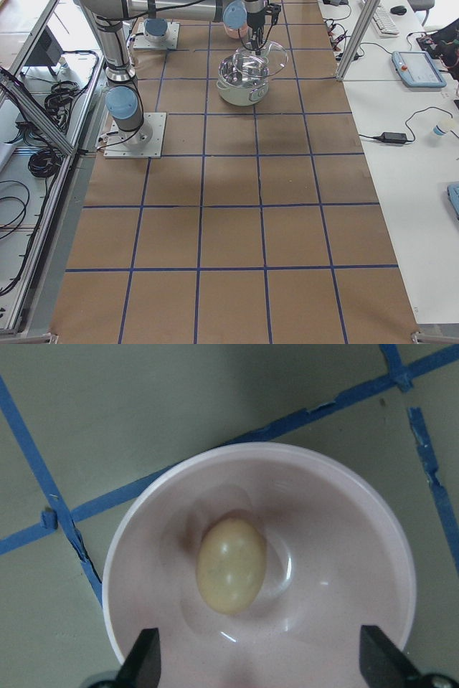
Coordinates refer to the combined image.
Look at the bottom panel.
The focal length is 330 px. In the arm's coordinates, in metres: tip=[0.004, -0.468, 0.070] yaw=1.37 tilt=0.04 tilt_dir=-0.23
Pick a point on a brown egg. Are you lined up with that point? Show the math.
Brown egg: at (230, 566)
Going straight down, the gripper lands at: (252, 603)
Error right in the image ≈ -0.013 m
Error up in the image ≈ 0.024 m
Image right, in the arm's axes = (cos(yaw), sin(yaw)) = (cos(1.37), sin(1.37)) = (0.199, 0.980)
Image up, in the arm's axes = (-sin(yaw), cos(yaw)) = (-0.980, 0.199)
Move = error right · image right + error up · image up = -0.013 · (0.199, 0.980) + 0.024 · (-0.980, 0.199) = (-0.026, -0.008) m
Target = tip + move = (0.004, -0.468) + (-0.026, -0.008) = (-0.022, -0.476) m
Distance to move = √((-0.026)² + (-0.008)²) = 0.027 m
Lined up (within 0.02 m)? 0.027 ≥ 0.02, so no
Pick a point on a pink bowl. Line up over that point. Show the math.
Pink bowl: at (344, 530)
Going straight down, the gripper lands at: (252, 603)
Error right in the image ≈ 0.056 m
Error up in the image ≈ 0.042 m
Image right, in the arm's axes = (cos(yaw), sin(yaw)) = (cos(1.37), sin(1.37)) = (0.199, 0.980)
Image up, in the arm's axes = (-sin(yaw), cos(yaw)) = (-0.980, 0.199)
Move = error right · image right + error up · image up = 0.056 · (0.199, 0.980) + 0.042 · (-0.980, 0.199) = (-0.030, 0.063) m
Target = tip + move = (0.004, -0.468) + (-0.030, 0.063) = (-0.026, -0.405) m
Distance to move = √((-0.030)² + 0.063²) = 0.070 m
Already lined up (within 0.02 m)? 0.070 ≥ 0.02, so no
